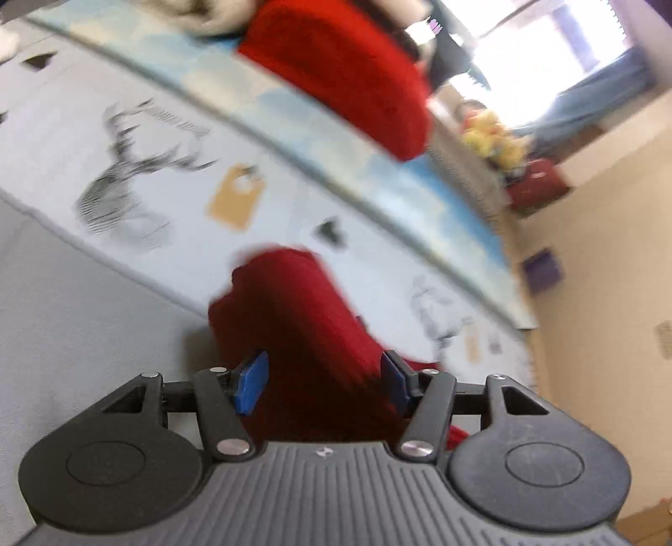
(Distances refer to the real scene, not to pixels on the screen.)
* **distance point (131, 133) to point (563, 244):** 1.90 m
* **depth at point (209, 289):** 0.34 m
* **estimated depth of point (563, 244):** 1.38 m
* **lens-to-point (564, 358) distance:** 1.13 m
